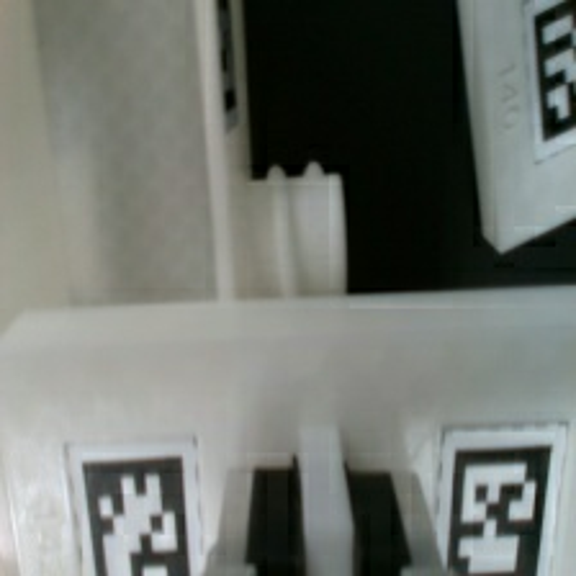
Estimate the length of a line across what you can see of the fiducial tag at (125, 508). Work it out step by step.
Real size ≈ 2.2 cm
Edges: (78, 510), (196, 506)
Size in pixels = √((196 − 78)² + (510 − 506)²) = 118 px
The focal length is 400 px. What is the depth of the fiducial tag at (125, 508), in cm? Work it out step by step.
Distance = focal length × real size / size in pixels = 400 × 2.2 / 118 = 7.5 cm
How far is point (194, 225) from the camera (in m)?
0.131
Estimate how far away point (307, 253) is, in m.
0.094
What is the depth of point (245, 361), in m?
0.072
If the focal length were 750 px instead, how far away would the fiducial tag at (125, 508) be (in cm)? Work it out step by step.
Distance = focal length × real size / size in pixels = 750 × 2.2 / 118 = 14.0 cm
